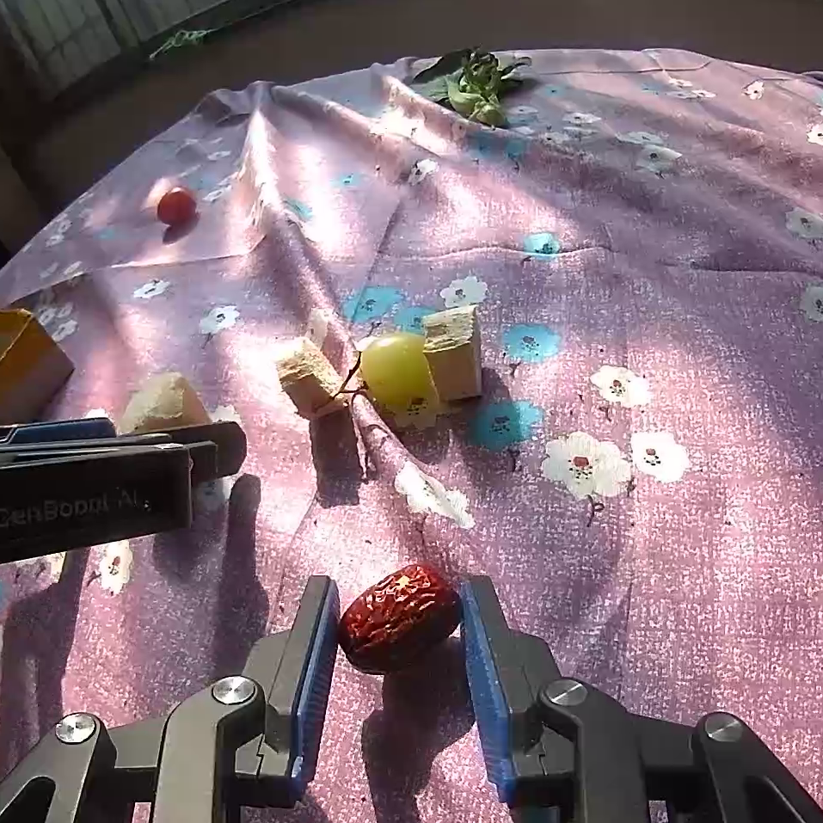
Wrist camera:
the wrinkled red date @ 397,628 width: 1.9 cm.
the wrinkled red date @ 397,628 depth from viewpoint: 11.1 cm.
the wrinkled red date @ 397,628 overall length: 2.9 cm.
